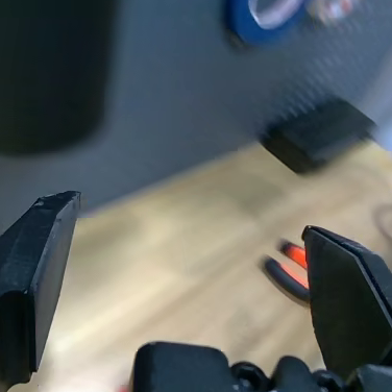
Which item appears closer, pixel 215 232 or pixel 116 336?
pixel 116 336

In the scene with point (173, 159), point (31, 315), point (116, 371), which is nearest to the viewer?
point (31, 315)

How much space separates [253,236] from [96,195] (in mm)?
168

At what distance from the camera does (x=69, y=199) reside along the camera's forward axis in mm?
113

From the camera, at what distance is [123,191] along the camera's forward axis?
0.378 meters

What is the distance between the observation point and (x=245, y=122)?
0.474m

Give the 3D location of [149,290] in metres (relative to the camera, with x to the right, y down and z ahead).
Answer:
(-0.041, 0.082, 0.354)

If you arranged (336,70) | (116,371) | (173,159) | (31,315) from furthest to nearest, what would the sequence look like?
(336,70) → (173,159) → (116,371) → (31,315)

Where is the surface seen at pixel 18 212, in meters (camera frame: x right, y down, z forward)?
(-0.132, 0.012, 0.295)

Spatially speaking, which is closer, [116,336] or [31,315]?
[31,315]

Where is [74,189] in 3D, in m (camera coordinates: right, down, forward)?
(-0.098, -0.005, 0.325)

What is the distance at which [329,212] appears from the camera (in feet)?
1.562

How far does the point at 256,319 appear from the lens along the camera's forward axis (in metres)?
0.351

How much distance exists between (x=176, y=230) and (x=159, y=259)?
0.041 metres

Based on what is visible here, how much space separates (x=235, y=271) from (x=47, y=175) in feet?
0.627

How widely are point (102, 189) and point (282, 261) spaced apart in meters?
0.186

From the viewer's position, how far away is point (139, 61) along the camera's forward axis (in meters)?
0.297

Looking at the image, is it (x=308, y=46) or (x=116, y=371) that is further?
(x=308, y=46)

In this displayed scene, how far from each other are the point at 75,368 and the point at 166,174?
0.659ft

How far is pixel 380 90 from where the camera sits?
30.26 inches

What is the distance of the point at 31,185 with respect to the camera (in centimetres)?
29.0

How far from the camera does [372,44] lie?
609 mm

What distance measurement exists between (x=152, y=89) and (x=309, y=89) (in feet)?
0.945
